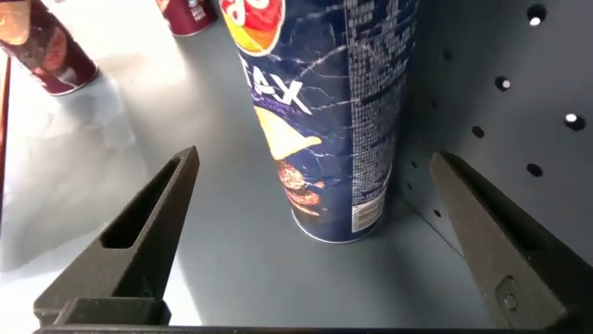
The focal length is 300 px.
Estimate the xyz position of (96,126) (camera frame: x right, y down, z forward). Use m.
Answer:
(-0.214, -0.043, 0.324)

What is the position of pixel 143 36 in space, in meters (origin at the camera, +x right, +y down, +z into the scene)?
(-0.215, -0.184, 0.425)

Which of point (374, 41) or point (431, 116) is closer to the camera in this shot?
point (374, 41)

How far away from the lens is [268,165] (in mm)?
256

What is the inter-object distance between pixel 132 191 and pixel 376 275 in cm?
21.2

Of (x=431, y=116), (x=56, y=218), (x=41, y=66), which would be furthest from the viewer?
(x=41, y=66)

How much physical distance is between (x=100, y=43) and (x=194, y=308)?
0.424 metres

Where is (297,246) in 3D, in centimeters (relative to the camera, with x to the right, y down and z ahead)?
(0.2, 5.6, 21.1)

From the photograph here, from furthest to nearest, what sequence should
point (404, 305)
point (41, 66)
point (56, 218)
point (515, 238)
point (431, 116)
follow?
point (41, 66), point (56, 218), point (404, 305), point (431, 116), point (515, 238)

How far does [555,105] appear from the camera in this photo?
0.310 feet

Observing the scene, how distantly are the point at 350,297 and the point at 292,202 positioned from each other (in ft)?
0.225

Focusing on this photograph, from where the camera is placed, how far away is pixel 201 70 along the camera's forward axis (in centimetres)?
35.1

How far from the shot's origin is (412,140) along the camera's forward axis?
170 mm

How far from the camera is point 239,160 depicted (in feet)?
0.869

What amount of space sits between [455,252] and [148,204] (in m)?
0.180

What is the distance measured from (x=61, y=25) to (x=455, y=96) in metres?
0.417

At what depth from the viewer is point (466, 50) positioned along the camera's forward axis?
0.365ft

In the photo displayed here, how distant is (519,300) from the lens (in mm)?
74

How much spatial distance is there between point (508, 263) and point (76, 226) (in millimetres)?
295

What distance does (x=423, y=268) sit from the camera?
0.187 m

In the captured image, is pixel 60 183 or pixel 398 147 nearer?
pixel 398 147

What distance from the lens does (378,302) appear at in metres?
0.182

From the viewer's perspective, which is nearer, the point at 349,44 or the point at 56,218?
the point at 349,44
